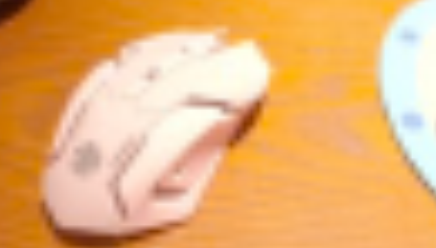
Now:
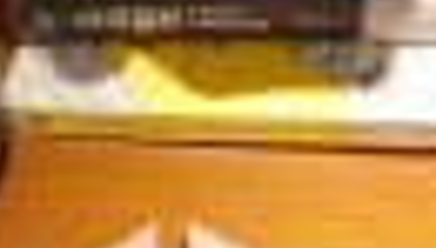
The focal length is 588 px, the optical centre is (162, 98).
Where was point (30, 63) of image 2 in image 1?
out of view
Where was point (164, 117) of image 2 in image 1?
out of view
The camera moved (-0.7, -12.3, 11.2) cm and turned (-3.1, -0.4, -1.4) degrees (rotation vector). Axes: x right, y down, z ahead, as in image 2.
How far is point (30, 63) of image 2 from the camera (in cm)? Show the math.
In image 1: out of view, so can't triangulate
Depth ≈ 26.9 cm
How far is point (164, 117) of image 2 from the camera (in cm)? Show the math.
In image 1: out of view, so can't triangulate
Depth ≈ 24.8 cm
